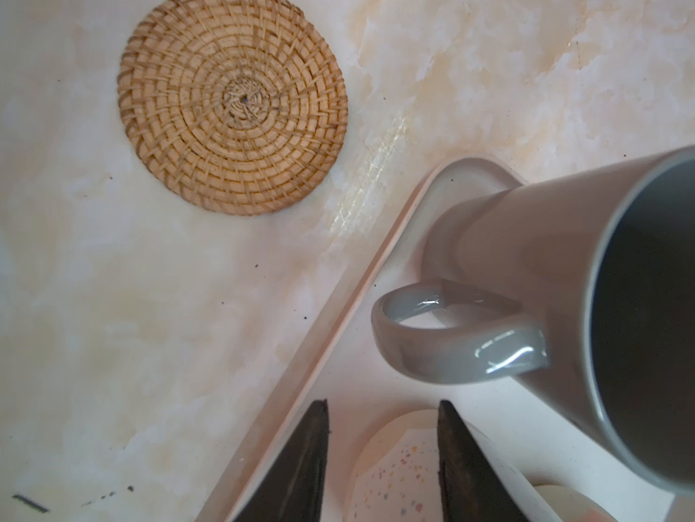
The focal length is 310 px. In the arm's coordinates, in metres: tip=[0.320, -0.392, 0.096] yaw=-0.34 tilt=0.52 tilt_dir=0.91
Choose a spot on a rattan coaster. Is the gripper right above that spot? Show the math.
Rattan coaster: pixel (235, 100)
Where the gripper would land: (352, 339)
Offset right in the image ≈ -0.059 m
Offset up in the image ≈ 0.117 m
Image right, in the arm's axes = (cos(yaw), sin(yaw)) = (cos(-0.34), sin(-0.34)) = (0.943, -0.333)
Image up, in the arm's axes = (-sin(yaw), cos(yaw)) = (0.333, 0.943)
Move = offset right × image right + offset up × image up = -0.059 × (0.943, -0.333) + 0.117 × (0.333, 0.943) = (-0.017, 0.130) m
Goal = tip + move = (0.320, -0.392) + (-0.017, 0.130) = (0.303, -0.262) m
Length of the move = √((-0.017)² + 0.130²) = 0.131 m
Lined up (within 0.02 m)? 0.131 ≥ 0.02, so no
